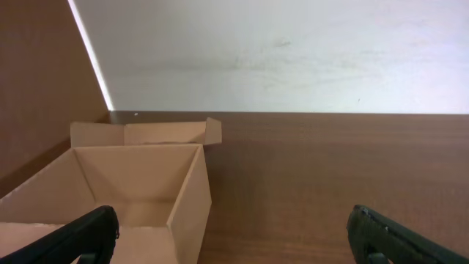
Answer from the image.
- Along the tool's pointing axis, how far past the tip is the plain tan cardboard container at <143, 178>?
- 206 mm
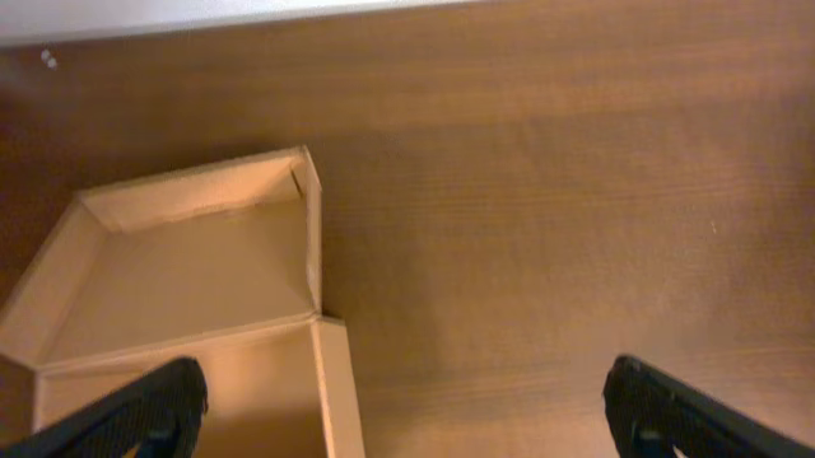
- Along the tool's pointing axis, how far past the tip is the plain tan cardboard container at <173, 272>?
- 207 mm
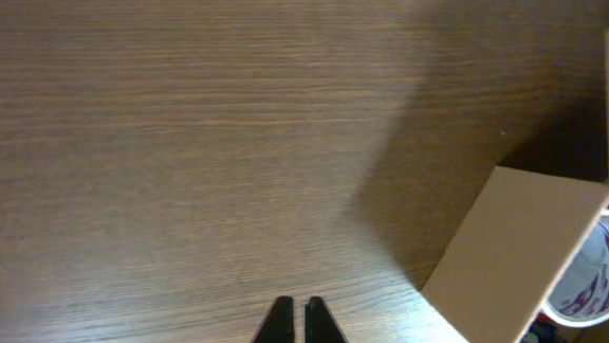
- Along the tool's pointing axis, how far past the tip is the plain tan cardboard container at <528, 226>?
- 137 mm
